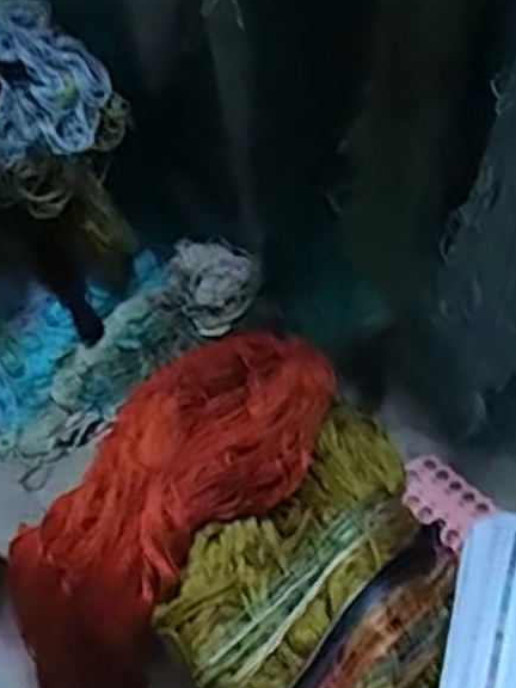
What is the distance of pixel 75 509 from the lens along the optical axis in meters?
0.725

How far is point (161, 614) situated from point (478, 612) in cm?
24.8

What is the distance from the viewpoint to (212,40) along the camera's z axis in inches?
27.91

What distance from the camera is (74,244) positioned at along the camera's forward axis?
2.623ft

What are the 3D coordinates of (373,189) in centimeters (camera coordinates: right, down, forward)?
(8.9, -11.9, 70.2)

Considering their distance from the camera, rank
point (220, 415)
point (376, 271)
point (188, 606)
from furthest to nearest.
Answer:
point (376, 271), point (220, 415), point (188, 606)

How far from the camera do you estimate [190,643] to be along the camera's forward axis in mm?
672

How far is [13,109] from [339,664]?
19.06 inches

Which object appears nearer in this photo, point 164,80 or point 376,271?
point 164,80

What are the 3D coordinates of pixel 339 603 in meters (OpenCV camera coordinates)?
(0.061, 0.195, 0.670)

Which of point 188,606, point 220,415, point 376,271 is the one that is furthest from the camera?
point 376,271

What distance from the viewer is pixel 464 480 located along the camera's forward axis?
79.4cm

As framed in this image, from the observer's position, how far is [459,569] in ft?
2.354

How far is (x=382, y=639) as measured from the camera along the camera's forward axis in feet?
2.112

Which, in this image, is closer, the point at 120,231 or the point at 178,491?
the point at 178,491

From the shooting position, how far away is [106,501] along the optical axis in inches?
28.72

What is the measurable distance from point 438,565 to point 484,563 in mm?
38

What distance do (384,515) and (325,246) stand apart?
0.877 ft

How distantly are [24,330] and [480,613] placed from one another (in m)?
0.465

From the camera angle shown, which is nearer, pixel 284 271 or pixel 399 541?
pixel 399 541

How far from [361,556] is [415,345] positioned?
249 millimetres

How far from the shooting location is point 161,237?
87.5cm

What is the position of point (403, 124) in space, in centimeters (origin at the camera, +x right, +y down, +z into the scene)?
(10.2, -15.3, 63.9)
